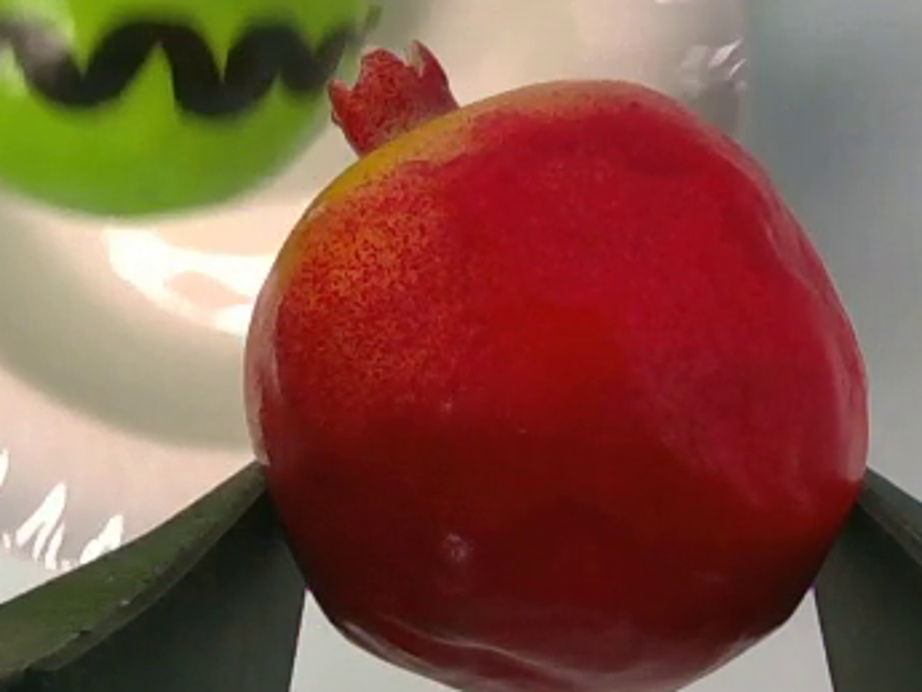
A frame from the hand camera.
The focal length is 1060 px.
If the robot picked up the plate at column 33, row 362, it would carry it to the red fruit at column 562, row 380 by moving it to the right in the frame.
Pushing the plate at column 33, row 362 to the red fruit at column 562, row 380 moves it, in depth from the camera, closer
